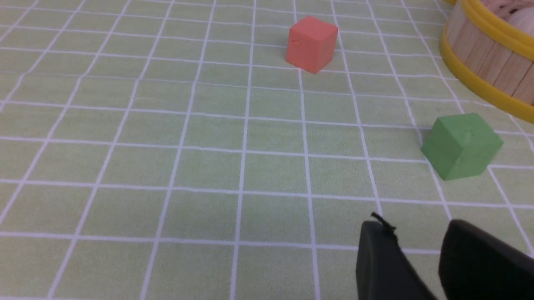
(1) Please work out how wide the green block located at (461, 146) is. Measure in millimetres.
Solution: 50 mm.
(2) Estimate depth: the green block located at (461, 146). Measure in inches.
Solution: 10 in.
